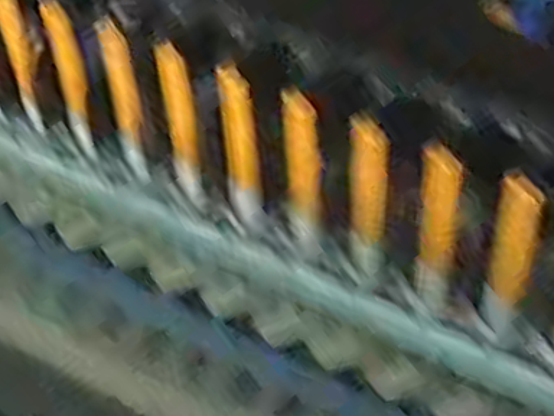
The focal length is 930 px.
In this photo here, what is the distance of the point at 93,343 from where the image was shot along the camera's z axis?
1.23 meters

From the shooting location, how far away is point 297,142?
82.5 cm

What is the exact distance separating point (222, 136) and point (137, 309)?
30.4 cm

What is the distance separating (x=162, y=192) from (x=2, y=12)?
0.795 feet

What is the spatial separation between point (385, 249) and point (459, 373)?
0.428ft

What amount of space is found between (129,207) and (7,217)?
20.6 cm

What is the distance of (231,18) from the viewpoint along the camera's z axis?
0.85 meters

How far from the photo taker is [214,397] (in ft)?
3.73

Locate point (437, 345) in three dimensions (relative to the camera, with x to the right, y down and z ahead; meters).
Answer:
(0.147, 0.125, 0.837)

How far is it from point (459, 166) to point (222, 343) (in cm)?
42.5

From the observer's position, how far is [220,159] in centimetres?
90.7

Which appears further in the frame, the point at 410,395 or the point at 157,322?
the point at 157,322

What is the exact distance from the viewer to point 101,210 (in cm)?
105.2

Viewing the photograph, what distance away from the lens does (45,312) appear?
1.24 m

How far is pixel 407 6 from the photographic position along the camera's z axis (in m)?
0.77

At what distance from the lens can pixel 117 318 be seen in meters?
1.14

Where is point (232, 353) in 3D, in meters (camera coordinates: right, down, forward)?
(-0.046, 0.158, 1.038)

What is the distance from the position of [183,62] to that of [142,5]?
7.1 centimetres

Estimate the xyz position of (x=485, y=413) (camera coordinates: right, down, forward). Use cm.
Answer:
(19.9, 19.5, 87.5)
